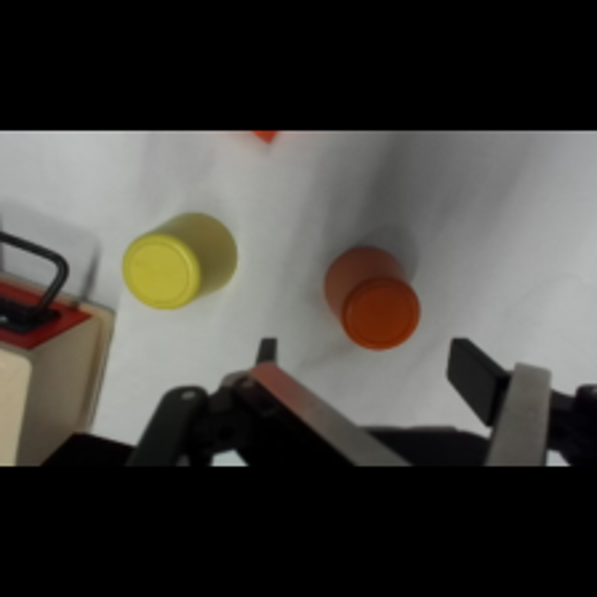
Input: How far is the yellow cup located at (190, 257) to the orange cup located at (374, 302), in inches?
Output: 5in
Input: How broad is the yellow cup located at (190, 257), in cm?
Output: 6cm
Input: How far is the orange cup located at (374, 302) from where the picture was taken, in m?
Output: 0.23m
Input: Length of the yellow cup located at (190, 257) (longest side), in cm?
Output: 9cm
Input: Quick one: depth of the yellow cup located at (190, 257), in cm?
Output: 23cm
